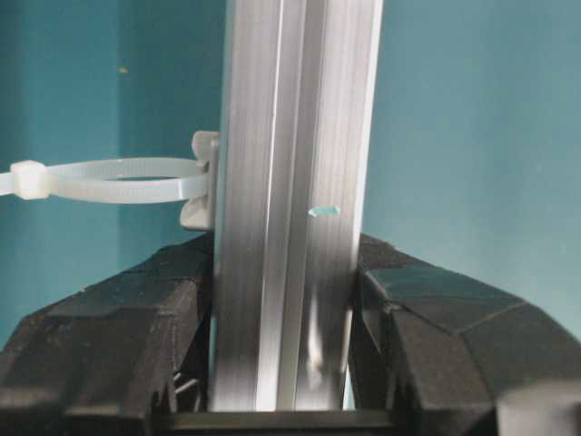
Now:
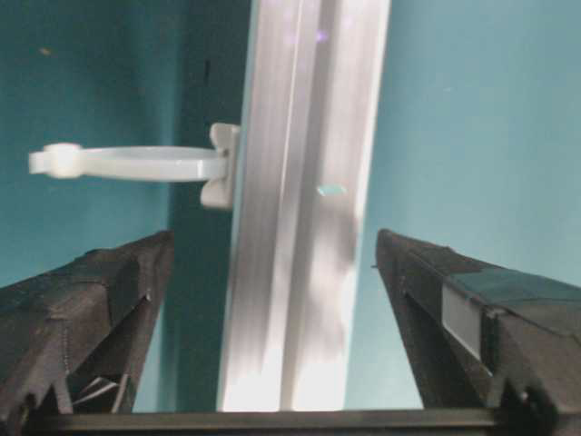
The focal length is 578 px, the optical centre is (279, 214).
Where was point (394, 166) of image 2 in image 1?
[394, 124]
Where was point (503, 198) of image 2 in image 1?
[483, 148]
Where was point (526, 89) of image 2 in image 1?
[503, 58]
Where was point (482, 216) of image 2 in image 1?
[466, 163]
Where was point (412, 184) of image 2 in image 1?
[409, 138]
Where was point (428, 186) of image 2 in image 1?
[421, 139]
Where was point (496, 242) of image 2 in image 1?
[476, 184]
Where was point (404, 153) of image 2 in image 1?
[402, 113]
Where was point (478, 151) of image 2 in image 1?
[463, 110]
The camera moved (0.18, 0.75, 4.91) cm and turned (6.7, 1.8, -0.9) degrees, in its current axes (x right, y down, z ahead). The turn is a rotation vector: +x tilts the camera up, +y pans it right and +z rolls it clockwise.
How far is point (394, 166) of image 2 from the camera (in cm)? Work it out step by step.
Match in image 1: (394, 124)
Lens distortion: small
With the camera's turn undone = (394, 124) rotated by (-6.7, -1.8, 0.9) degrees = (375, 194)
Disparity in y = 194 - 166 = 28 px
Pixels from centre = 194 - 214 = -20 px
Depth = (focal length * move down - pixels from centre * move ahead) / disparity = (578 * 0.75 - (-20) * 4.91) / 28 = (433.5 - (-98.2)) / 28 = 531.7 / 28 = 19.0 cm
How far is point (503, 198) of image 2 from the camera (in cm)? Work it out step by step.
Match in image 1: (483, 148)
Lens distortion: small
With the camera's turn undone = (483, 148) rotated by (-6.7, -1.8, 0.9) degrees = (462, 219)
Disparity in x = 462 - 503 = -41 px
Pixels from centre = 462 - 279 = 183 px
Depth = (focal length * move right - pixels from centre * move ahead) / disparity = (578 * 0.18 - 183 * 4.91) / (-41) = (104.04 - 898.53) / (-41) = -794.49 / (-41) = 19.4 cm
